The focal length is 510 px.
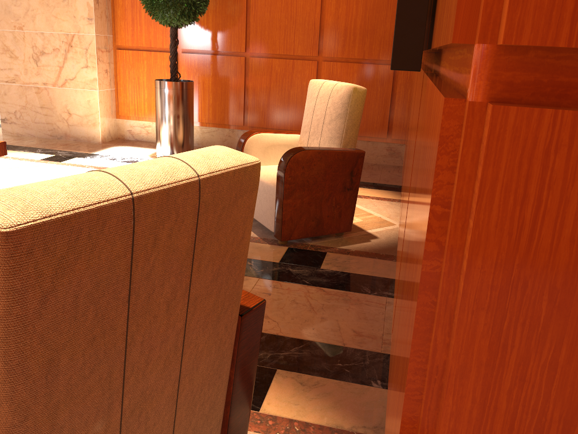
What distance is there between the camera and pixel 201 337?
1041 millimetres

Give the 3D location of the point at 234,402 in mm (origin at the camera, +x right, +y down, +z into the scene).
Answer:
(-134, 454, 1267)

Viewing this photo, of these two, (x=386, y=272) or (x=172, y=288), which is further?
(x=386, y=272)

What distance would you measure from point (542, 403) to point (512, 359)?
55 millimetres

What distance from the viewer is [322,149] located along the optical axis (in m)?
3.01

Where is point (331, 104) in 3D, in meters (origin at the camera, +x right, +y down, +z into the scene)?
(0.27, -0.72, 3.22)

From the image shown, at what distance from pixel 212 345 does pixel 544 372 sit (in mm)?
736

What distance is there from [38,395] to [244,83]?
16.9 ft

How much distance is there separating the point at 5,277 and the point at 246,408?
869mm

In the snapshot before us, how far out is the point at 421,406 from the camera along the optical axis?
58 centimetres

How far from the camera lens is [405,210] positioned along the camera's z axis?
1.46 meters

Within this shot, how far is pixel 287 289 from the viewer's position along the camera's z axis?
2565 millimetres

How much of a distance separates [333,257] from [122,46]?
415 centimetres

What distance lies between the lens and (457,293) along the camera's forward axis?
1.69ft

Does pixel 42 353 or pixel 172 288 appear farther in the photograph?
pixel 172 288

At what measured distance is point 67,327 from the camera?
720 mm

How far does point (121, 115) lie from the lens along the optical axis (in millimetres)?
6017

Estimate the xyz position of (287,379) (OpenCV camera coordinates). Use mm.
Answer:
(-6, 592, 1881)

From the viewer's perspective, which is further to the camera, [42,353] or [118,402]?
[118,402]

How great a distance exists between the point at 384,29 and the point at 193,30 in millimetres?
2056

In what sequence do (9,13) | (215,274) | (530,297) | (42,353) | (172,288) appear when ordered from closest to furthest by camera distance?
(530,297), (42,353), (172,288), (215,274), (9,13)

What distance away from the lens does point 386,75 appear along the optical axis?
5.19m

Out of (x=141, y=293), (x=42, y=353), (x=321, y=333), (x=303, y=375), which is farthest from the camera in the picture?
(x=321, y=333)
